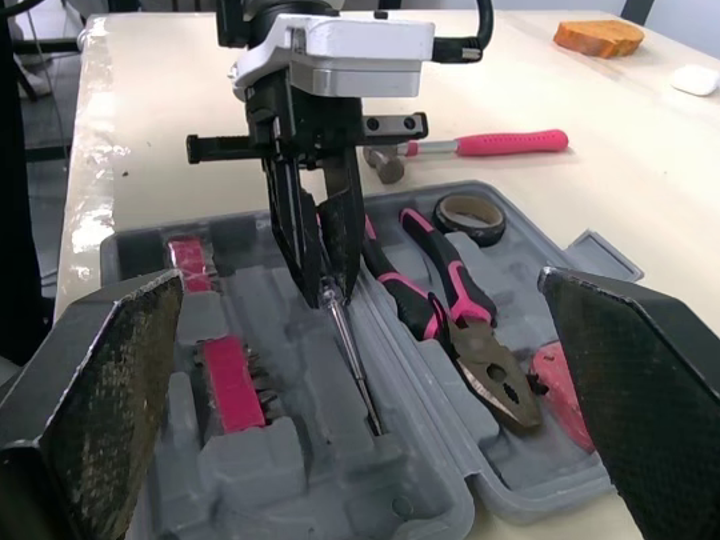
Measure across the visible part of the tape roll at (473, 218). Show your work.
Actual size ≈ 4.2 cm
Edge pixels: (436, 205), (505, 230)
Apparent size = √((505 − 436)² + (230 − 205)²) = 73 px
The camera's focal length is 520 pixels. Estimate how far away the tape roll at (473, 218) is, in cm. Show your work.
Distance = focal length × actual size / apparent size = 520 × 4.2 / 73 = 29.9 cm
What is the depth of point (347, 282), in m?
0.246
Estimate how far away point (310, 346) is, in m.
0.237
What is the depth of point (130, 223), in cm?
32.3
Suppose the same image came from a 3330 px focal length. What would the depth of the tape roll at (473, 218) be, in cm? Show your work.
Distance = focal length × actual size / apparent size = 3330 × 4.2 / 73 = 191.6 cm
